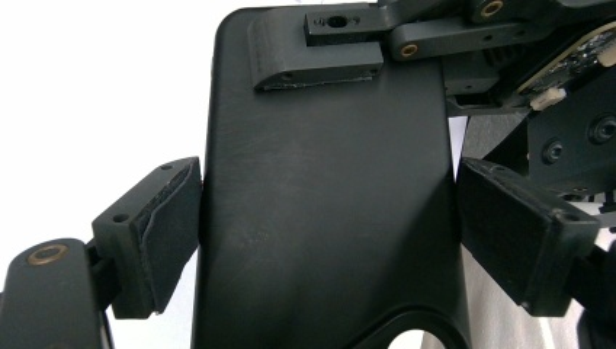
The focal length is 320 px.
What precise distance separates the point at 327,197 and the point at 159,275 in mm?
48

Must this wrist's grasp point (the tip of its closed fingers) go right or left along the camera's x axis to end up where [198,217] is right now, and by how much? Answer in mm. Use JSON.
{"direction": "left", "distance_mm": 40}

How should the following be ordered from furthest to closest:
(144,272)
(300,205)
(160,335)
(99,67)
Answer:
(99,67), (160,335), (300,205), (144,272)

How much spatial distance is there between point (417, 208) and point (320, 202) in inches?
1.06

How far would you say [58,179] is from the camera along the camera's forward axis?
0.18m

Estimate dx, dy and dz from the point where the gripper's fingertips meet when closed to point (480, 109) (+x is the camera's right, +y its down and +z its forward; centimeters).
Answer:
(6.3, -3.5, 1.8)

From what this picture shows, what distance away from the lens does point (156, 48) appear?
0.22 metres

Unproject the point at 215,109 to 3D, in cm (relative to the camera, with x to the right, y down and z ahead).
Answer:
(-2.9, -2.0, 9.8)

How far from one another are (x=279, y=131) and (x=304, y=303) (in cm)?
4.9

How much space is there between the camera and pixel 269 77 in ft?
0.31

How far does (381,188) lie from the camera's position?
0.285ft

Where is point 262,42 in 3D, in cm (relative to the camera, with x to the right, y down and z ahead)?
(-1.4, -4.1, 9.7)

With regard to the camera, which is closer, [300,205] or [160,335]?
[300,205]

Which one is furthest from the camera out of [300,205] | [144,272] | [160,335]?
[160,335]

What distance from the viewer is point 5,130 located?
177 millimetres

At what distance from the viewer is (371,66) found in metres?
0.09

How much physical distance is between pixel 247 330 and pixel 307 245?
0.083 ft

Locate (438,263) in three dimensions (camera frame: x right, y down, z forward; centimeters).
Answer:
(3.5, 2.4, 8.5)

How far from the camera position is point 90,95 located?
19.5cm

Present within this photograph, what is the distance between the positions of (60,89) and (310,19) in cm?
18.1

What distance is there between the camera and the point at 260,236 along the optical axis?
82 millimetres

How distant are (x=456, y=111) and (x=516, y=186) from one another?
7.5 centimetres

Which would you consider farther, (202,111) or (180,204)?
(202,111)

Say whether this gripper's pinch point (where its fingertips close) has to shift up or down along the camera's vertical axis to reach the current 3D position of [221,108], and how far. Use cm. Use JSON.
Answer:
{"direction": "up", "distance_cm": 2.8}

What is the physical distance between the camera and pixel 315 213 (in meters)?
0.09

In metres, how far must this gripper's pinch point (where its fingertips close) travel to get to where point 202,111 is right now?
0.14

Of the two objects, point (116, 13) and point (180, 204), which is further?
point (116, 13)
